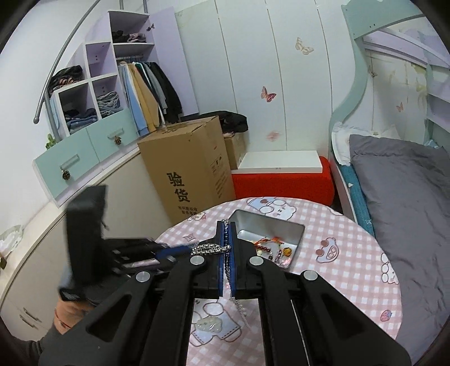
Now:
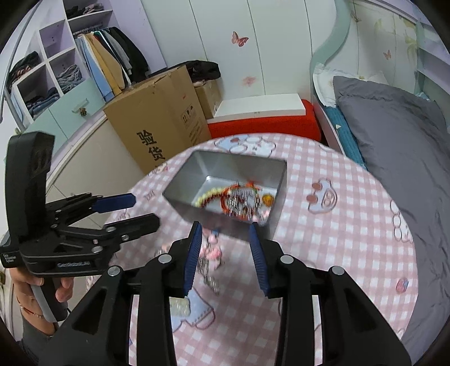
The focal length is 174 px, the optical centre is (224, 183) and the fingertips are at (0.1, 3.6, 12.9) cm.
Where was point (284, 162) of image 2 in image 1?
[303, 226]
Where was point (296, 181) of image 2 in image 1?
[309, 239]
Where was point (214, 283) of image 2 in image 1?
[243, 309]
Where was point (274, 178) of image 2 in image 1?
[294, 236]
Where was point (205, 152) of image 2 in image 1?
[242, 211]
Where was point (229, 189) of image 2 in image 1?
[259, 241]
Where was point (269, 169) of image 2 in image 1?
[291, 230]
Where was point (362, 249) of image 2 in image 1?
[354, 289]
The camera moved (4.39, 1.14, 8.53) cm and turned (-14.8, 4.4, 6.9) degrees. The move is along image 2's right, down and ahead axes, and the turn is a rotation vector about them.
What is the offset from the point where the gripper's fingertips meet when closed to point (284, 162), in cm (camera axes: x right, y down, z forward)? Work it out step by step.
Match in image 1: (303, 226)
Lens distortion: small
Corrected for the turn = (303, 226) rotated by (14.8, -4.4, -6.9) degrees = (288, 171)
Disparity in y = 171 - 162 = 9 px, too small to triangulate
Depth ≈ 20.3 cm
Right of the camera ≈ 7.3 cm
Down from the camera ≈ -2.6 cm
Offset = (right, down, depth) - fingertips = (7.3, -2.6, 20.3) - (0.1, 3.6, 12.9) = (7.2, -6.2, 7.4) cm
Between the fingers? no
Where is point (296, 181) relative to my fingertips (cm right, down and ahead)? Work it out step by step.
Match in image 1: (309, 239)
Lens distortion: too large to triangulate
Depth ≈ 25.6 cm
Right of the camera ≈ 11.3 cm
Down from the camera ≈ -0.3 cm
Offset = (right, down, depth) - fingertips = (11.3, -0.3, 25.6) - (0.1, 3.6, 12.9) = (11.2, -3.9, 12.7) cm
Between the fingers? no
